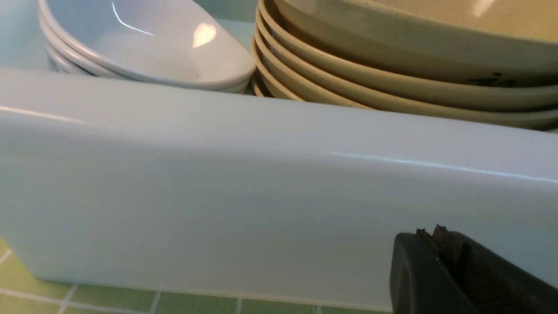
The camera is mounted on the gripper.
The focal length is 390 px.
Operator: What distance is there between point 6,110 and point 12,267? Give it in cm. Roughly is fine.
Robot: 15 centimeters
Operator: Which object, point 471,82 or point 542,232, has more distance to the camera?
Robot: point 471,82
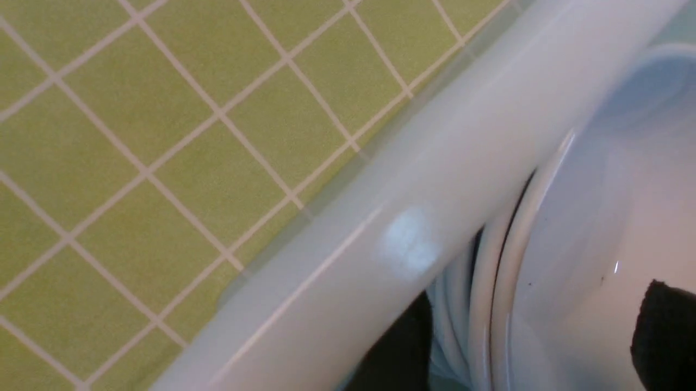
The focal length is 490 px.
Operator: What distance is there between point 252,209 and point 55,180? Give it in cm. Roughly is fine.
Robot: 8 centimeters
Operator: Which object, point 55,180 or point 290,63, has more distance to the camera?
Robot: point 290,63
